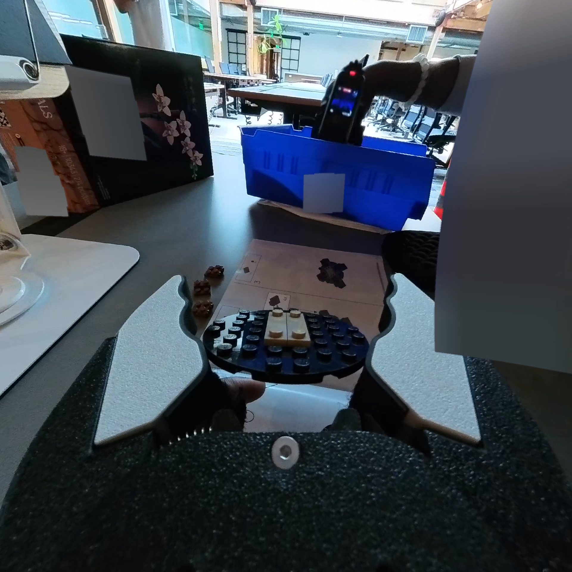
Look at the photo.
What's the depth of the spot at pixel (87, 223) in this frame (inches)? 12.9
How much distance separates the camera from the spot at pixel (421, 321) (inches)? 3.5
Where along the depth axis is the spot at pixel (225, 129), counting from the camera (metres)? 4.253
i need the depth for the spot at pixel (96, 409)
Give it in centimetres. 6.2
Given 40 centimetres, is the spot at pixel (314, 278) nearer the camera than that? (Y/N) Y
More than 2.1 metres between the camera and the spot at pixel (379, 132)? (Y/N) Y
